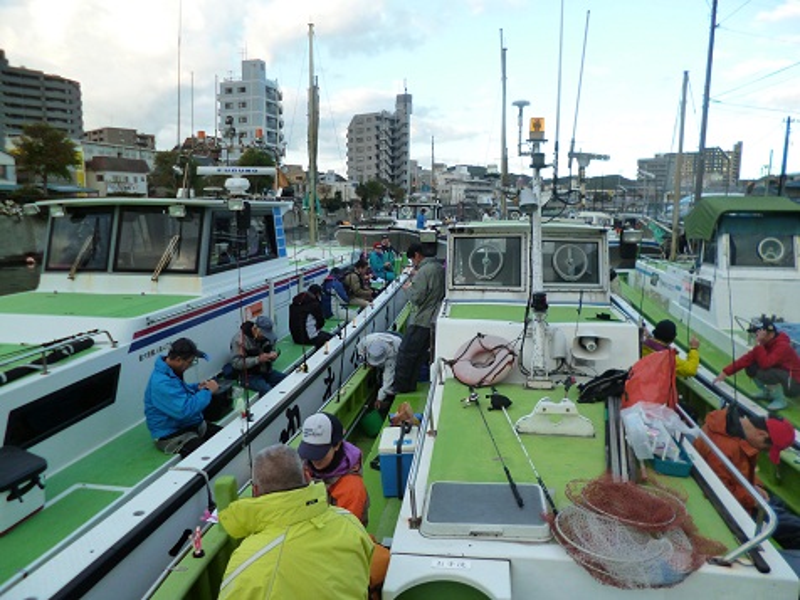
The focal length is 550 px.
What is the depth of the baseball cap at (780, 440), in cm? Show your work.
Edges: (772, 416), (776, 464)
True size ≈ 27.5 cm
Size in the image = √((776 − 772)² + (464 − 416)²) = 48 px
Distance from the camera = focal length × true size ÷ size in the image = 550 × 27.5 ÷ 48 = 315.1 cm
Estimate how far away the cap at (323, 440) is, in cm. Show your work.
Edges: (319, 412), (319, 460)
True size ≈ 21.8 cm
Size in the image = 460 − 412 = 48 px
Distance from the camera = focal length × true size ÷ size in the image = 550 × 21.8 ÷ 48 = 249.8 cm
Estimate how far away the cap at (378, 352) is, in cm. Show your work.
Edges: (376, 339), (376, 366)
True size ≈ 25.4 cm
Size in the image = 366 − 339 = 27 px
Distance from the camera = focal length × true size ÷ size in the image = 550 × 25.4 ÷ 27 = 517.4 cm
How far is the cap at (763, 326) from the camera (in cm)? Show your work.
Edges: (746, 329), (776, 325)
True size ≈ 28.2 cm
Size in the image = √((776 − 746)² + (329 − 325)²) = 30 px
Distance from the camera = focal length × true size ÷ size in the image = 550 × 28.2 ÷ 30 = 517.0 cm
